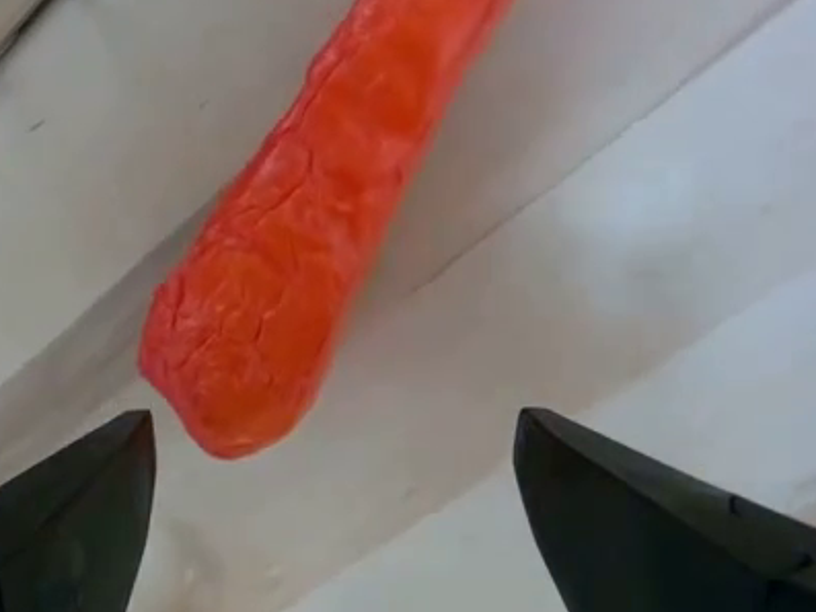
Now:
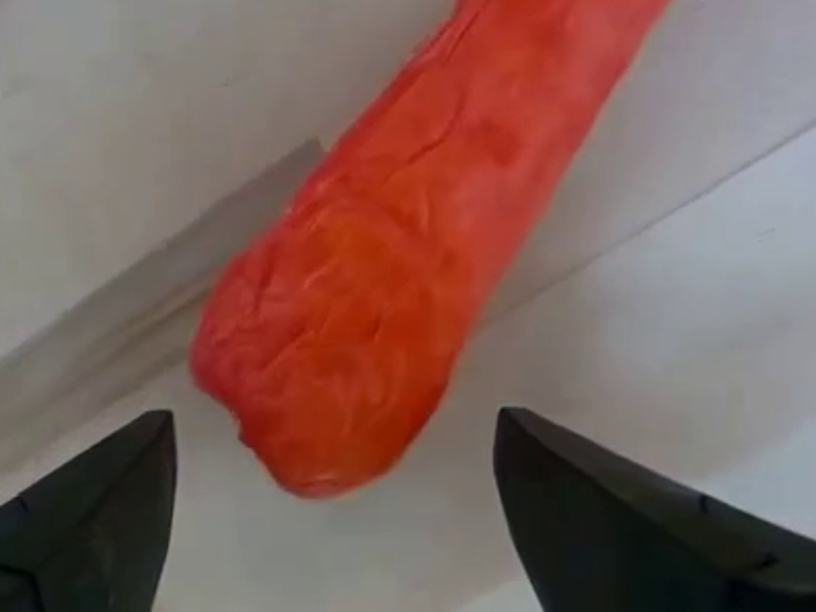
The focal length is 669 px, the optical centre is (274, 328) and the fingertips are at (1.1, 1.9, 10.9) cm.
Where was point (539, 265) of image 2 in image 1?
[471, 222]
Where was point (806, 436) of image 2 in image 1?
[718, 338]
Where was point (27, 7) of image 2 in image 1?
[39, 60]
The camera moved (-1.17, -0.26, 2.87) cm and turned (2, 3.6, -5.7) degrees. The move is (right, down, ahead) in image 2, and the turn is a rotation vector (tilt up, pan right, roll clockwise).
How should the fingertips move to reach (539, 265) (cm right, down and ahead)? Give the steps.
Same point in image 1: (471, 222)
Lens distortion: small
With the camera's turn undone = (471, 222) rotated by (-2, -3.6, 5.7) degrees = (434, 265)
Disparity in x = 434 - 539 = -105 px
Pixels from centre = 434 - 274 = 160 px
Depth = (focal length * move right - pixels from centre * move ahead) / disparity = (669 * (-1.17) - 160 * 2.87) / (-105) = (-782.73 - 459.2) / (-105) = -1241.93 / (-105) = 11.8 cm
Right of the camera = (x - centre x) * depth / focal length = (539 - 274) * 11.8 / 669 = 4.7 cm
Down from the camera = (y - centre y) * depth / focal length = (265 - 328) * 11.8 / 669 = -1.1 cm
From the fingertips = (right, down, depth) - fingertips = (4.7, -1.1, 11.8) - (1.1, 1.9, 10.9) = (3.6, -3.0, 0.9) cm
Between the fingers? no
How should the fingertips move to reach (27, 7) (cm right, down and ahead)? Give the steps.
Same point in image 1: (39, 60)
Lens distortion: small
With the camera's turn undone = (39, 60) rotated by (-2, -3.6, 5.7) degrees = (22, 57)
Disparity in y = 57 - 7 = 50 px
Pixels from centre = 57 - 328 = -271 px
Depth = (focal length * move down - pixels from centre * move ahead) / disparity = (669 * (-0.26) - (-271) * 2.87) / 50 = (-173.94 - (-777.77)) / 50 = 603.83 / 50 = 12.1 cm
Right of the camera = (x - centre x) * depth / focal length = (27 - 274) * 12.1 / 669 = -4.5 cm
Down from the camera = (y - centre y) * depth / focal length = (7 - 328) * 12.1 / 669 = -5.8 cm
From the fingertips = (right, down, depth) - fingertips = (-4.5, -5.8, 12.1) - (1.1, 1.9, 10.9) = (-5.6, -7.7, 1.2) cm
Between the fingers? no
